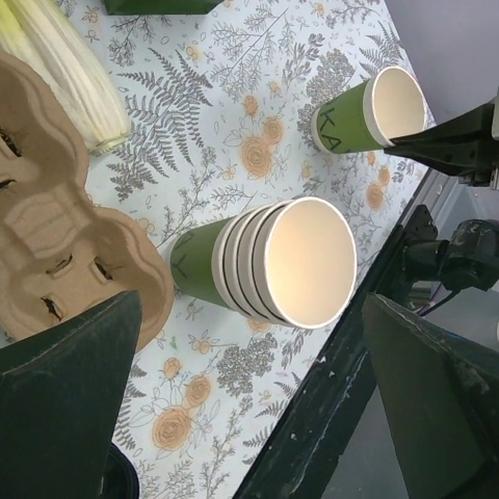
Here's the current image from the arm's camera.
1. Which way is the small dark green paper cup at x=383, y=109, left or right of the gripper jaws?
Easy: right.
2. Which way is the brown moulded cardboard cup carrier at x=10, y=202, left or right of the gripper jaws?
Easy: left.
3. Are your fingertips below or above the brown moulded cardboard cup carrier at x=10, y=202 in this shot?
In the shot, the fingertips are below the brown moulded cardboard cup carrier at x=10, y=202.
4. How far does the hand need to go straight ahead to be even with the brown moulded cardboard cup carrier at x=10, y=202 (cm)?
Roughly 10.2cm.
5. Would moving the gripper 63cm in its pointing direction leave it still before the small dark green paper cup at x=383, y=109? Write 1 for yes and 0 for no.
0
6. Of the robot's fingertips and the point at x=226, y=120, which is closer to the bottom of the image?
The robot's fingertips are closer to the bottom edge than the point at x=226, y=120.
